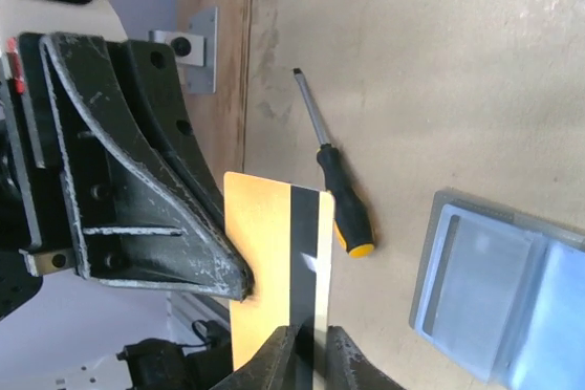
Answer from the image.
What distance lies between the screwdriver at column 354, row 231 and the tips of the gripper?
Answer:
It's 8.3 inches.
